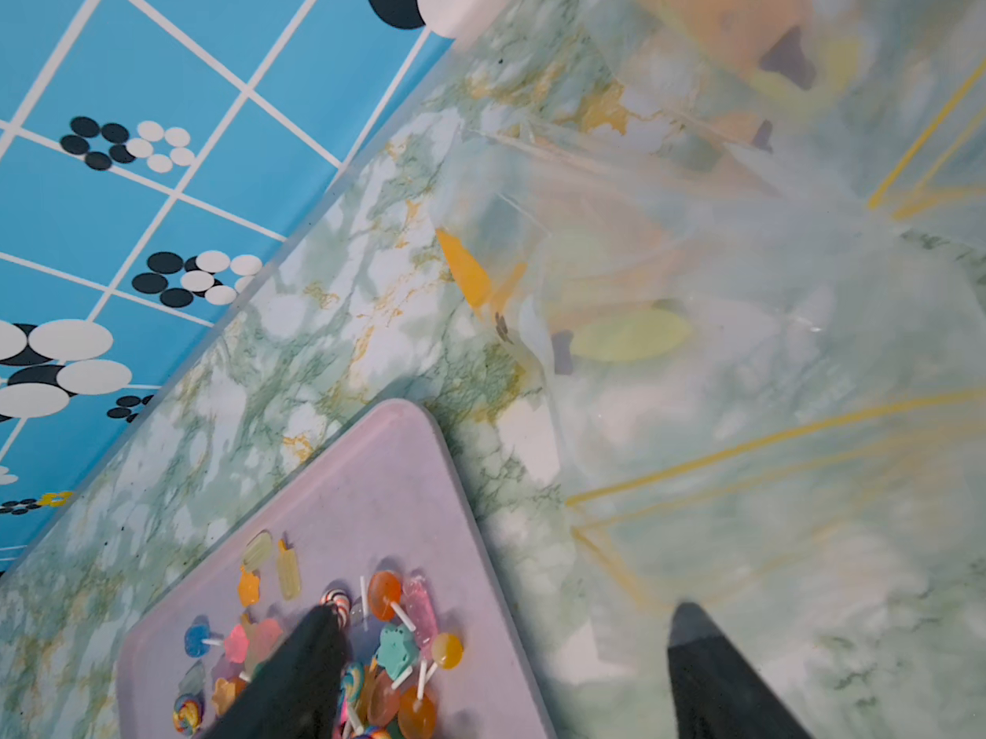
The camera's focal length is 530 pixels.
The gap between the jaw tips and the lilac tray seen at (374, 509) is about 219 mm.
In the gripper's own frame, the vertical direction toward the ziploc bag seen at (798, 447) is down.
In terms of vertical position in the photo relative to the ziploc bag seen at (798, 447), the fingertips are further down.
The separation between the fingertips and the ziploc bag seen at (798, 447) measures 149 mm.
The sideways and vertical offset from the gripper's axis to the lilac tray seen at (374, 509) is 67 mm to the left and 129 mm down.
